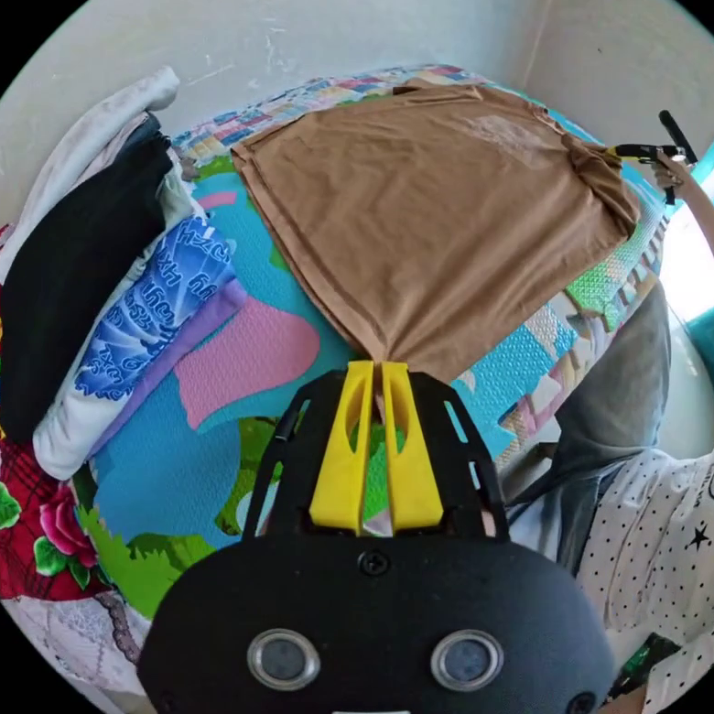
What is the true 3D distance from the surface at (x=402, y=130) to the surface at (x=345, y=177)? (Unit: metres) Leave out the unit.
Answer:
0.181
distance the surface at (x=234, y=359) and the surface at (x=400, y=129)
(Unit: metres) Leave out the unit.
Answer:
0.474
please estimate depth for the surface at (x=234, y=359)
(Unit: metres) Leave out the unit.
Answer:
0.258
Which is more close to camera, the surface at (x=551, y=351) or the surface at (x=345, y=177)?
Answer:
surface at (x=551, y=351)
